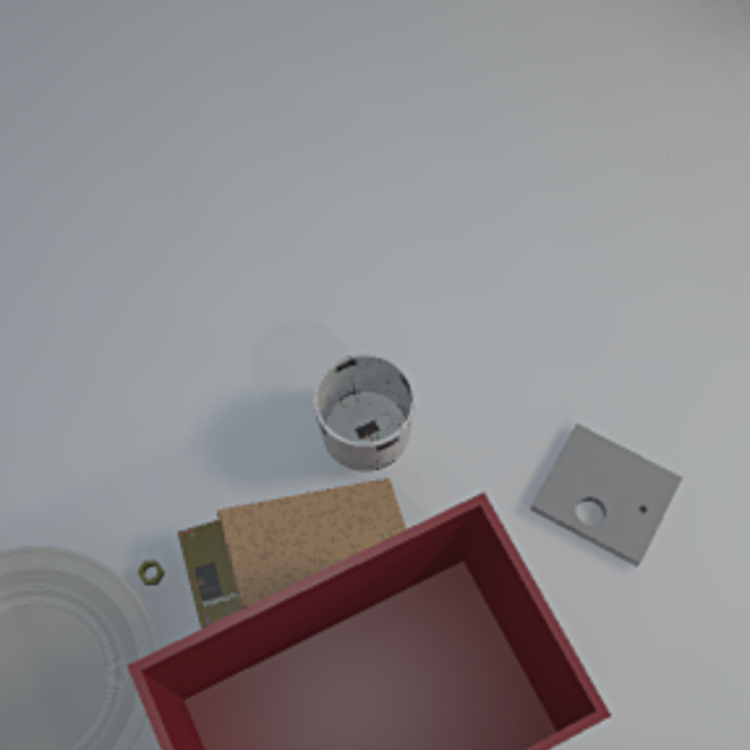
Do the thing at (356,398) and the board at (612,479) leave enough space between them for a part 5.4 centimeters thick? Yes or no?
yes

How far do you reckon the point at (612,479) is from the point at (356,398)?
20.2 centimeters

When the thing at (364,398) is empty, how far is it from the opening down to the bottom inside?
5.7 centimeters

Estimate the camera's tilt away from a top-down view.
25°

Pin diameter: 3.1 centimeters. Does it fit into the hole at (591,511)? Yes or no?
no

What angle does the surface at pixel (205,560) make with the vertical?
90°

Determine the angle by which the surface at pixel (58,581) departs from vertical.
70°

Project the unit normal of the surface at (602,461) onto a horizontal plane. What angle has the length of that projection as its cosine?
90°

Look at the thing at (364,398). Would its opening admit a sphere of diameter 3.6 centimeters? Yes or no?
yes

